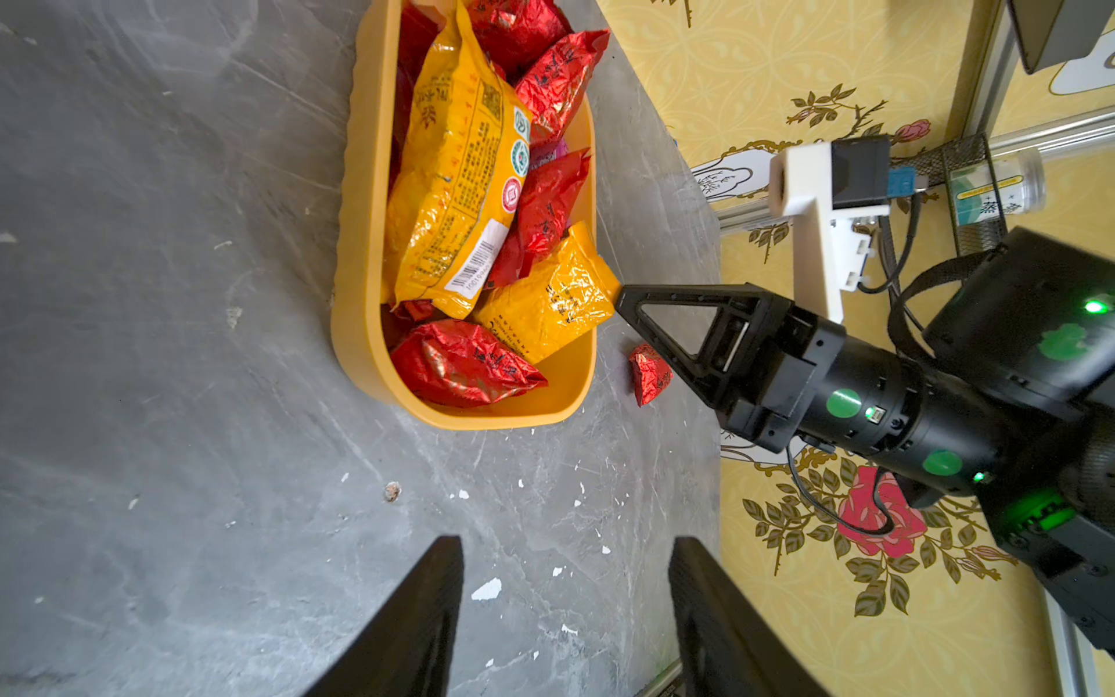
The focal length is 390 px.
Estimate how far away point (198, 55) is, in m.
0.17
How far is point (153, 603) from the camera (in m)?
0.14
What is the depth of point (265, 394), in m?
0.18
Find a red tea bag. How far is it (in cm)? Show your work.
Position in the image: (551, 187)
Opposite edges: (512, 282), (566, 155)
Size in the image = √((566 − 512)² + (282 − 155)²) = 138 px
Real size ≈ 7.7 cm
Distance = focal length × real size ÷ size in the image = 390 × 7.7 ÷ 138 = 21.8 cm
